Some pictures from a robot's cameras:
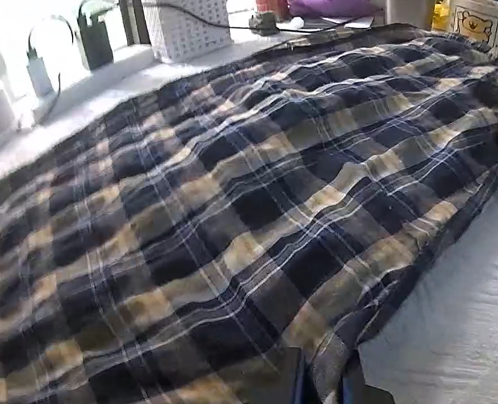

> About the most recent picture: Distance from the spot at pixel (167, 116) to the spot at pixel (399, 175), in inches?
roughly 7.1 inches
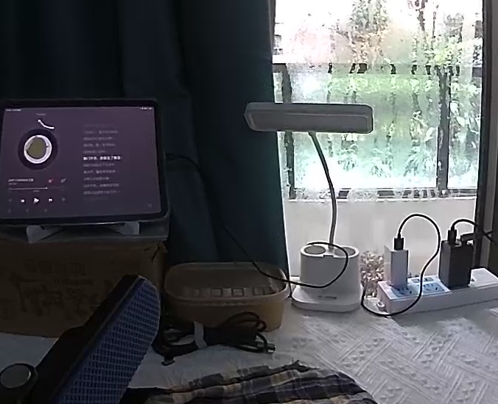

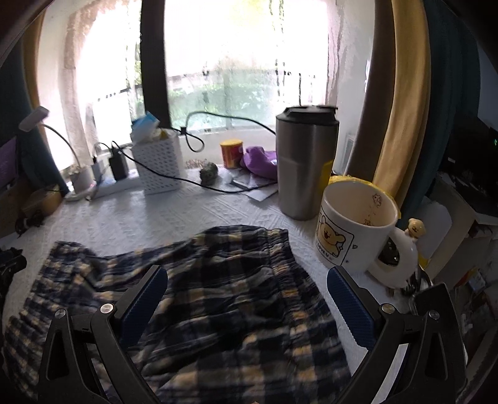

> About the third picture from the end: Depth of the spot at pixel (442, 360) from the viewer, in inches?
roughly 4.4 inches
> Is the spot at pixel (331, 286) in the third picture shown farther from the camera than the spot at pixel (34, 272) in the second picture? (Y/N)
N
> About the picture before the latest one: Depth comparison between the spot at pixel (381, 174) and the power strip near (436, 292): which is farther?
the spot at pixel (381, 174)
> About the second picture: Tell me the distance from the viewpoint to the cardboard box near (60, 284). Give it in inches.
roughly 21.9 inches
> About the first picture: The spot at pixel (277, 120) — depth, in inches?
roughly 7.9 inches
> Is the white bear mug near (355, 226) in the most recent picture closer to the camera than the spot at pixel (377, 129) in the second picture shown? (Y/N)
Y
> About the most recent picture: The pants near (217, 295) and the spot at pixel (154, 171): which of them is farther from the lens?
the spot at pixel (154, 171)
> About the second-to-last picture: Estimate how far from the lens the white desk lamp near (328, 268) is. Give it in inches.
roughly 26.8 inches
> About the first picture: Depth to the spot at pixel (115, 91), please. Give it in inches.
roughly 16.4 inches
